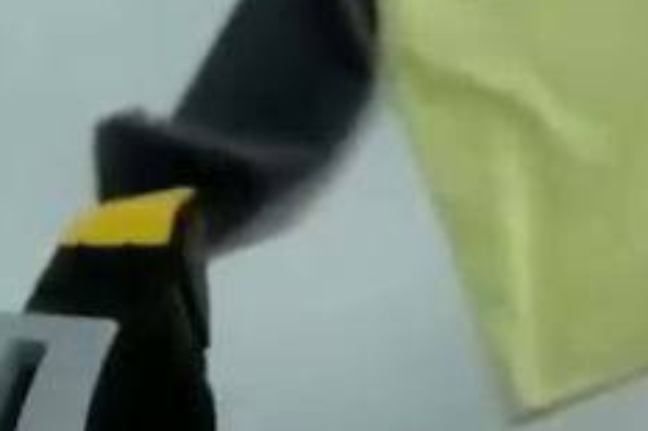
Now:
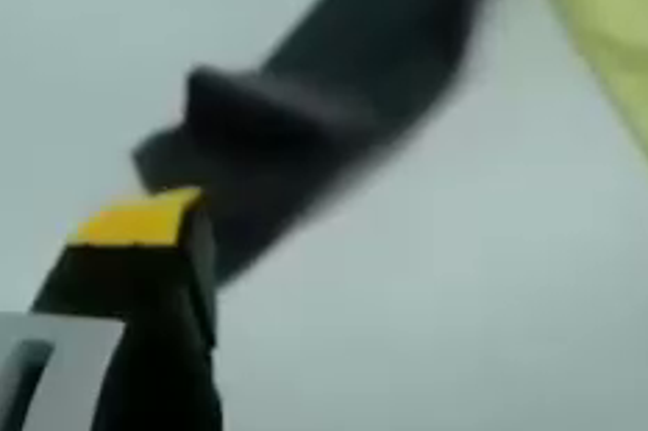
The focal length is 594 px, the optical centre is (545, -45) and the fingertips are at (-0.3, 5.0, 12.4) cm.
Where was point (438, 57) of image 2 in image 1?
[343, 71]
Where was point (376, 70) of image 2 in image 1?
[289, 89]
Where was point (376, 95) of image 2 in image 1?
[304, 110]
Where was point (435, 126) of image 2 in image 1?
[350, 145]
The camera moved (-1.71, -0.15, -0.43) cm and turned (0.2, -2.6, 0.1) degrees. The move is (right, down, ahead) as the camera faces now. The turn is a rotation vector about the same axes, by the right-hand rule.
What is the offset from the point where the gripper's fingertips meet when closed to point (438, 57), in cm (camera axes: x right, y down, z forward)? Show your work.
In image 1: (343, 71)
Lens distortion: too large to triangulate
Depth ~ 27.5 cm
Right of the camera ~ -5.1 cm
Down from the camera ~ 4.8 cm
From the fingertips = (right, down, depth) - fingertips = (-5.1, 4.8, 27.5) - (-0.3, 5.0, 12.4) = (-4.8, -0.2, 15.1) cm
Would the fingertips close on that exact spot? no
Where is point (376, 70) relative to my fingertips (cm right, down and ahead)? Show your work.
In image 1: (289, 89)
Lens distortion: too large to triangulate
Depth ~ 26.6 cm
Right of the camera ~ -7.9 cm
Down from the camera ~ 5.4 cm
From the fingertips = (right, down, depth) - fingertips = (-7.9, 5.4, 26.6) - (-0.3, 5.0, 12.4) = (-7.6, 0.4, 14.2) cm
Would the fingertips close on that exact spot? no
